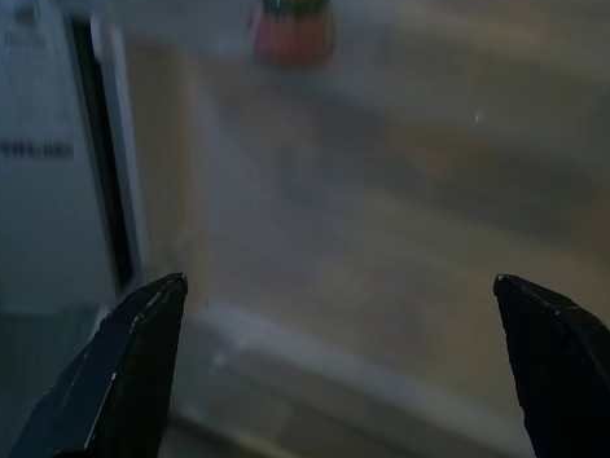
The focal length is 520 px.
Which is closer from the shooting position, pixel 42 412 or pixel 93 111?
pixel 42 412

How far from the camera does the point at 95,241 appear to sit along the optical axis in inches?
20.07

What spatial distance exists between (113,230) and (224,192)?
13.2cm

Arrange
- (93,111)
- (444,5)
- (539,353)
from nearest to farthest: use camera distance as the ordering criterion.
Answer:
(539,353) < (444,5) < (93,111)

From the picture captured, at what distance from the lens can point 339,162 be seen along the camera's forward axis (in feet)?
1.315

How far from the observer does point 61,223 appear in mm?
494

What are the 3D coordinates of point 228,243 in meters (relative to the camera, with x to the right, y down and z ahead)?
(-0.074, 0.015, 0.496)

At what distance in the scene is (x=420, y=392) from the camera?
1.610 feet

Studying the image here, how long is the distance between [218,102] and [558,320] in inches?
13.85

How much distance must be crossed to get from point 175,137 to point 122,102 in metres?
0.059

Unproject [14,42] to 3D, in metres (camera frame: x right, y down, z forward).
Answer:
(-0.216, -0.140, 0.377)

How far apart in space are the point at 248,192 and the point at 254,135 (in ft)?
0.189

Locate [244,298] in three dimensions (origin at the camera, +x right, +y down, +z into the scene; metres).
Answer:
(-0.063, 0.072, 0.530)

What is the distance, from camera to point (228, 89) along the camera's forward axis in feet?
1.278

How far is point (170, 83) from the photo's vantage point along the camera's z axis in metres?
0.385

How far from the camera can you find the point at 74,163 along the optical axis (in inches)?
17.69

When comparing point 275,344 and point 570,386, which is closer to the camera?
point 570,386

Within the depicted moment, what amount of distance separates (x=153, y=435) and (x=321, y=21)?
19.7 cm

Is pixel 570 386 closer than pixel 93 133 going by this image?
Yes

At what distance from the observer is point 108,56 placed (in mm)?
379

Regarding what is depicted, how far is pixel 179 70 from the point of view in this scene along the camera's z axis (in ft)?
1.260

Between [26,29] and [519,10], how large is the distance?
1.101 ft

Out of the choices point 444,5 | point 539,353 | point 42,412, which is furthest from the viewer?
point 444,5
